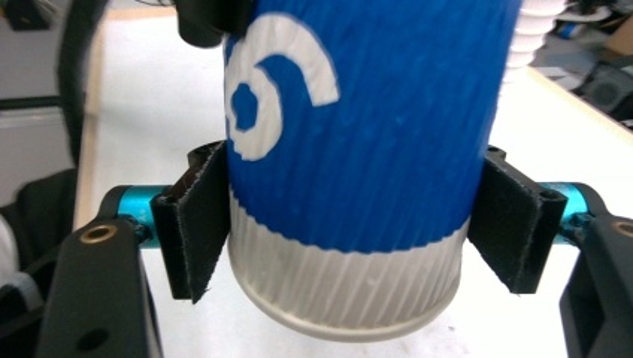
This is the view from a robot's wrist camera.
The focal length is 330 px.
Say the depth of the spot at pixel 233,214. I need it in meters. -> The spot at pixel 233,214 sits 0.091m from the camera.
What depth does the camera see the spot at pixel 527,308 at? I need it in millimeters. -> The spot at pixel 527,308 sits 210mm from the camera.
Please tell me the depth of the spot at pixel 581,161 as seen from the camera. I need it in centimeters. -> The depth of the spot at pixel 581,161 is 31.9cm.
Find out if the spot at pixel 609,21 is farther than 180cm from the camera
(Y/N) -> Y
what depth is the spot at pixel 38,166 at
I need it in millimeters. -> The distance between the lens and the spot at pixel 38,166 is 1082mm.
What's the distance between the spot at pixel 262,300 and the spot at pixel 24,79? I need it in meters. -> The straight-line distance between the spot at pixel 262,300 and the spot at pixel 24,79 is 1.830m.
